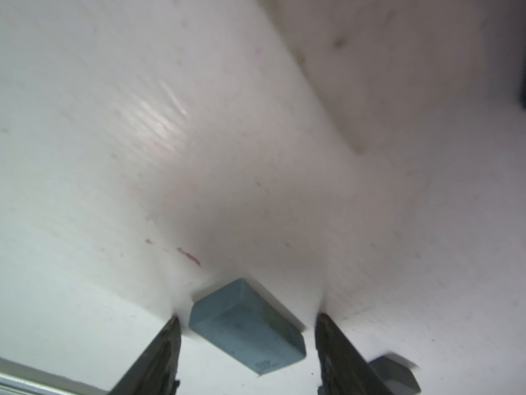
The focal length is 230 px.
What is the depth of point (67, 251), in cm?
7.4
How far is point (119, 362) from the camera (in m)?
0.11
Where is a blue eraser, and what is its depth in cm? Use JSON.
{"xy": [234, 319], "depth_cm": 7.8}
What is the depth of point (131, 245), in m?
0.07
